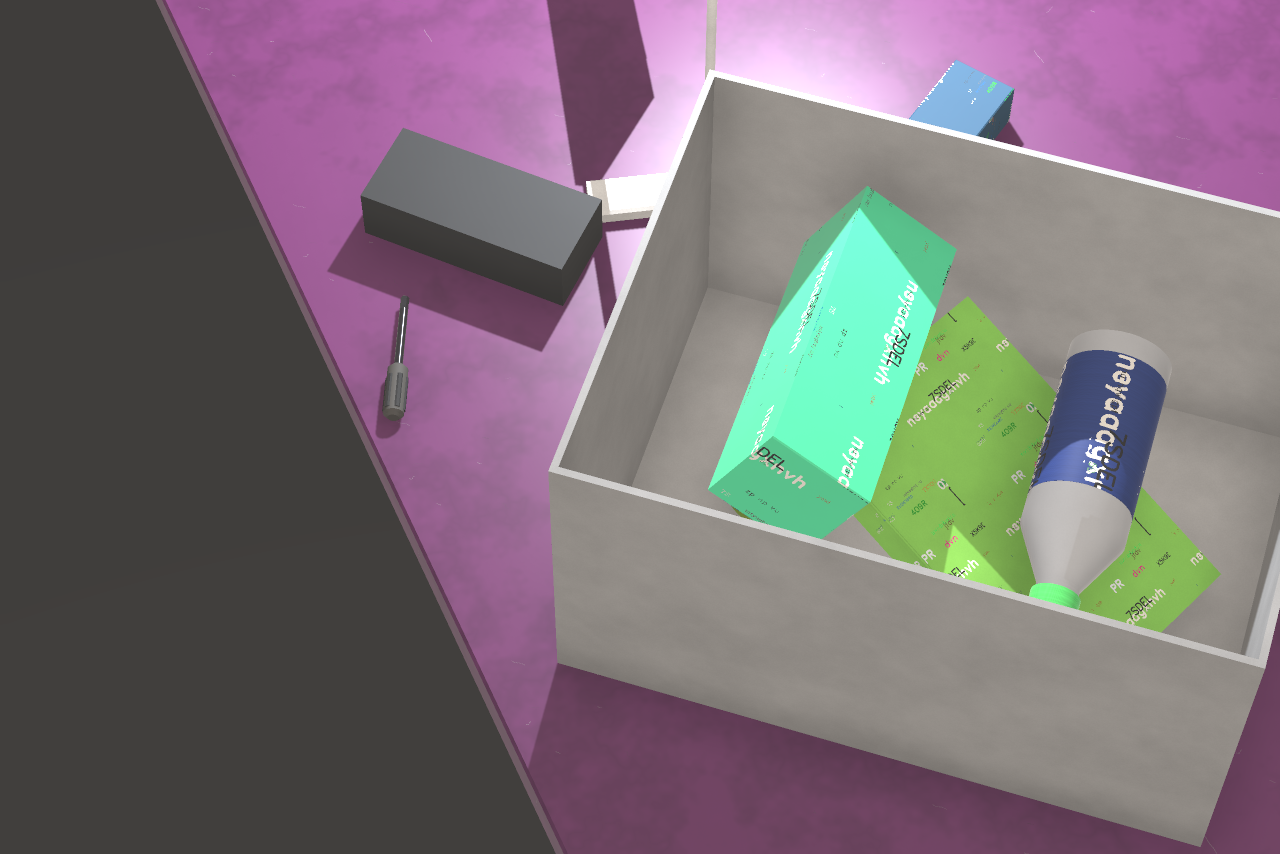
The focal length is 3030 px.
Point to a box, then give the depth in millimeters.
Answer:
[835, 370], 1731 millimeters

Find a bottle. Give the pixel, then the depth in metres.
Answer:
(1092, 461), 1.778 metres

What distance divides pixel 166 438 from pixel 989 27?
38.79 inches

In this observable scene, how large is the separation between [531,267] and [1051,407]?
354mm

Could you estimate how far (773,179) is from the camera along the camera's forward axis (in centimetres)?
188.2

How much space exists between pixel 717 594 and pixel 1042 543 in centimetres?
20.0

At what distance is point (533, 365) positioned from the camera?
1.969 m

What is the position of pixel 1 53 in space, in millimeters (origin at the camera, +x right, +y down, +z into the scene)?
(-638, -373, 3025)

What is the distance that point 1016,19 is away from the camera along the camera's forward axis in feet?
6.985

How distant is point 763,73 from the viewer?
210.2cm

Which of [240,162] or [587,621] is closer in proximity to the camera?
[587,621]

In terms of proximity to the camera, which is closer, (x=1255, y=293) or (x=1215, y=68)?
(x=1255, y=293)

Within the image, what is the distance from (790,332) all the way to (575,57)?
41.3cm

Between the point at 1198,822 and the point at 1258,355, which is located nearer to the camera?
the point at 1198,822

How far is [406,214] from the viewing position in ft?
6.520

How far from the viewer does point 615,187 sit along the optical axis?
2.033 meters

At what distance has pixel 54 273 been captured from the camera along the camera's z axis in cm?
287.8

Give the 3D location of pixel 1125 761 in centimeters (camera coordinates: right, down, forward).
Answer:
(27.7, 19.1, 172.7)

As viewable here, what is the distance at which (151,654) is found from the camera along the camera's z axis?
8.706ft
